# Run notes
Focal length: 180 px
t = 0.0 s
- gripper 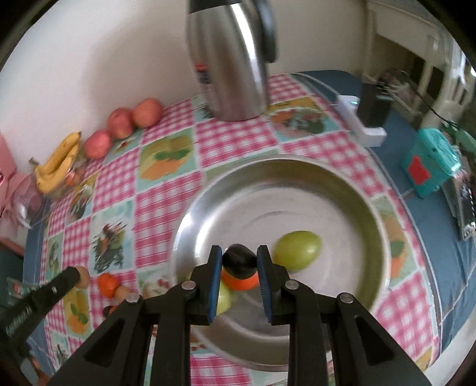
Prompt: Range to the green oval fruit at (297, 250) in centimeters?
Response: 15.9 centimetres

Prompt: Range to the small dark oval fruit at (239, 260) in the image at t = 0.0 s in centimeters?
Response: 12.2 centimetres

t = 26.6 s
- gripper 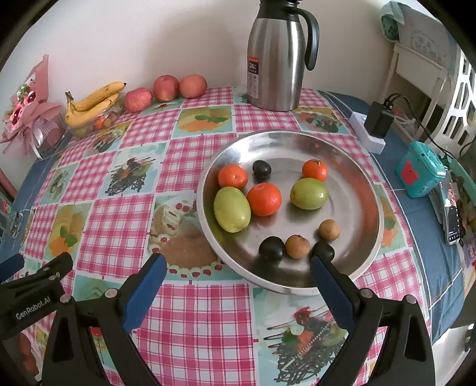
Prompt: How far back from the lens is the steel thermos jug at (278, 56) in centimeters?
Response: 26.0 centimetres

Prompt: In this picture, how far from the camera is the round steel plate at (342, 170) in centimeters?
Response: 24.0 centimetres

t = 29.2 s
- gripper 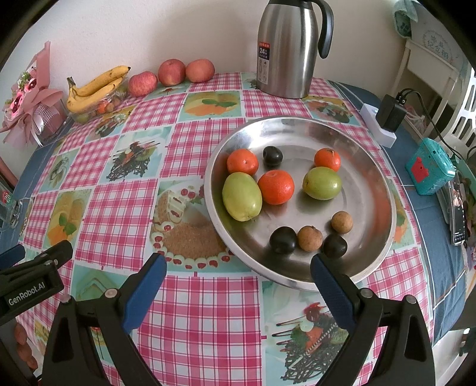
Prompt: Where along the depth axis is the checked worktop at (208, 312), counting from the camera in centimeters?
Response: 14.9 centimetres

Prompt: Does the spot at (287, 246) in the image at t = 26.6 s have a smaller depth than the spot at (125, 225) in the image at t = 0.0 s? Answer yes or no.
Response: yes

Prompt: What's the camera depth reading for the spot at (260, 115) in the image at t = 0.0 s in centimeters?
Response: 30.3 centimetres

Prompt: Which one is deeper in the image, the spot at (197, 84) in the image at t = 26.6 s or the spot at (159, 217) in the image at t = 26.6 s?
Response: the spot at (197, 84) in the image at t = 26.6 s

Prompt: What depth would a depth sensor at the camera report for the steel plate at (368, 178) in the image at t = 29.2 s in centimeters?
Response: 20.4 centimetres

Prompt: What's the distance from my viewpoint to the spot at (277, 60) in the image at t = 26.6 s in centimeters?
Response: 26.7 centimetres

